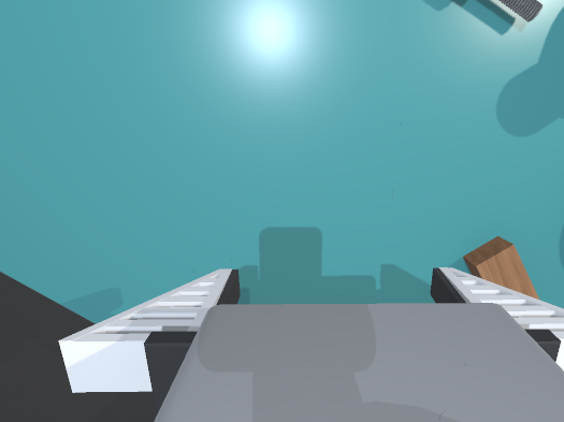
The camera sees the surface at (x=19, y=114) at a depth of 9.1 inches.
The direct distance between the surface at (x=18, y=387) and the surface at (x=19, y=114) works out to 45.8 inches.
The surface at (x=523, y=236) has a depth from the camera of 9.8 inches.
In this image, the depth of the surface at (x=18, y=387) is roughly 42.3 inches.
